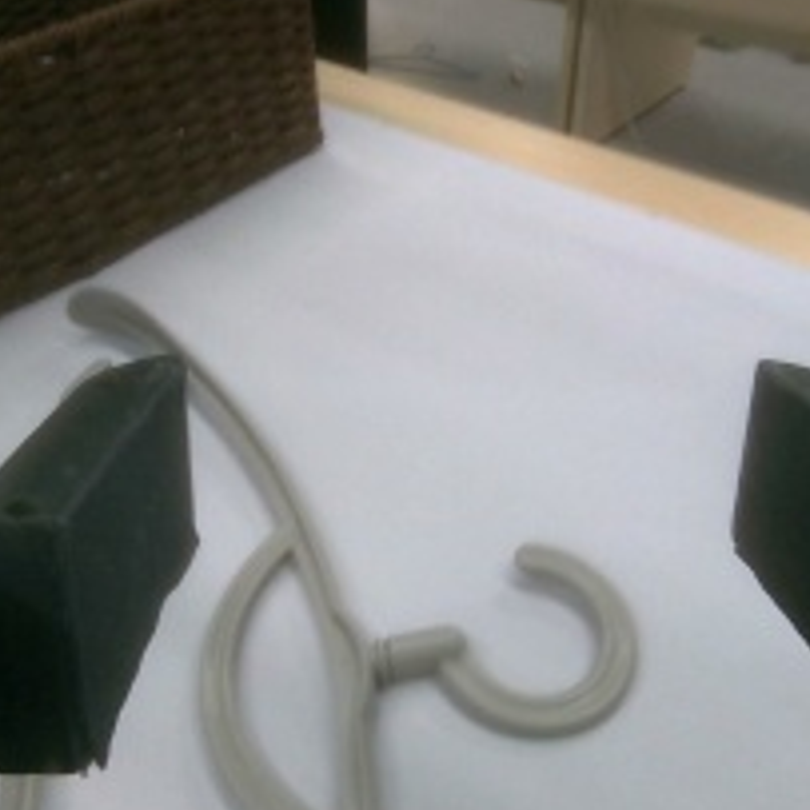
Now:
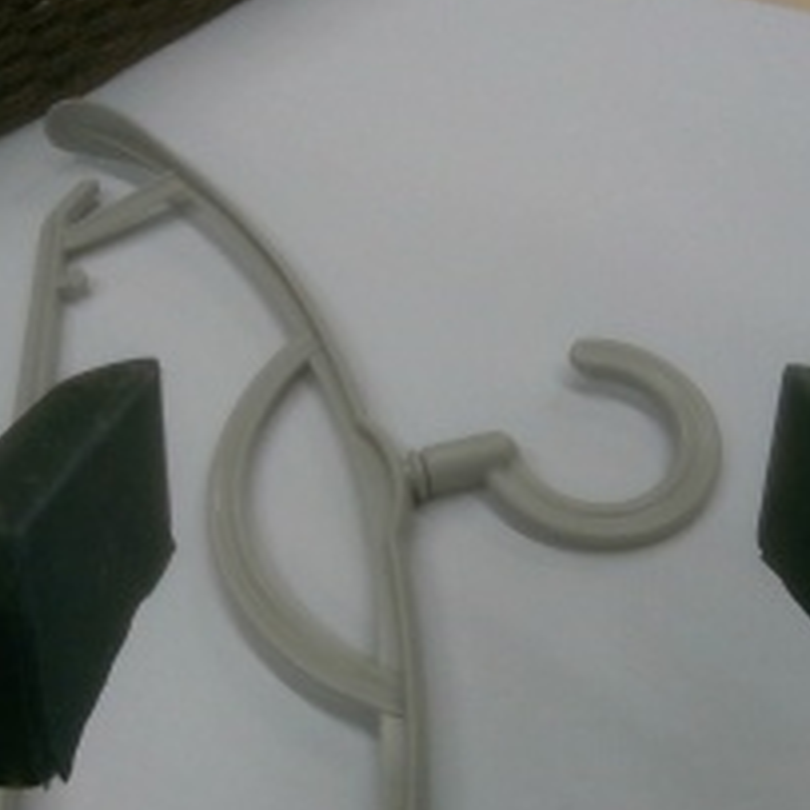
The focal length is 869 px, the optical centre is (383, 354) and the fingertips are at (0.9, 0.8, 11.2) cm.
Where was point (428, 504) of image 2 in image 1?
[389, 689]
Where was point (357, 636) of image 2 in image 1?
[324, 806]
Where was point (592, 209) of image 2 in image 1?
[540, 418]
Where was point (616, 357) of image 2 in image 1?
[554, 561]
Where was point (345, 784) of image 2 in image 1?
out of view
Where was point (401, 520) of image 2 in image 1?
[365, 702]
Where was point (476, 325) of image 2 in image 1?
[436, 522]
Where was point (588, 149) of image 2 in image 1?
[539, 359]
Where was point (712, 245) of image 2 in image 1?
[640, 458]
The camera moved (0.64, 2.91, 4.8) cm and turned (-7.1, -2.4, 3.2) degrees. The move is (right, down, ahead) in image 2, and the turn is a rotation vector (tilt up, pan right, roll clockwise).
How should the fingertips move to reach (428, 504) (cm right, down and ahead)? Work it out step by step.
Same point in image 1: (389, 689)
Lens distortion: small
Corrected for the turn = (389, 689) rotated by (7.1, 2.4, -3.2) degrees = (440, 569)
Parallax in y = 569 - 504 = 65 px
Pixels from centre = 569 - 354 = 215 px
Depth = (focal length · move down - pixels from centre · move ahead) / parallax = (869 · 2.91 - 215 · 4.8) / 65 = (2528.79 - 1032) / 65 = 1496.79 / 65 = 23.0 cm
Right of the camera = (x - centre x) · depth / focal length = (428 - 383) · 23.0 / 869 = 1.2 cm
Down from the camera = (y - centre y) · depth / focal length = (504 - 354) · 23.0 / 869 = 4.0 cm
From the fingertips = (right, down, depth) - fingertips = (1.2, 4.0, 23.0) - (0.9, 0.8, 11.2) = (0.3, 3.2, 11.8) cm
Between the fingers? no
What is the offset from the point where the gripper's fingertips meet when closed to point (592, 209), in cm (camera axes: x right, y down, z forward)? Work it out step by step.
Same point in image 1: (540, 418)
Lens distortion: small
Corrected for the turn = (540, 418) rotated by (7.1, 2.4, -3.2) degrees = (578, 300)
Parallax in y = 300 - 209 = 91 px
Pixels from centre = 300 - 354 = -54 px
Depth = (focal length · move down - pixels from centre · move ahead) / parallax = (869 · 2.91 - (-54) · 4.8) / 91 = (2528.79 - (-259.2)) / 91 = 2787.99 / 91 = 30.6 cm
Right of the camera = (x - centre x) · depth / focal length = (592 - 383) · 30.6 / 869 = 7.4 cm
Down from the camera = (y - centre y) · depth / focal length = (209 - 354) · 30.6 / 869 = -5.1 cm
From the fingertips = (right, down, depth) - fingertips = (7.4, -5.1, 30.6) - (0.9, 0.8, 11.2) = (6.5, -5.9, 19.4) cm
Between the fingers? no
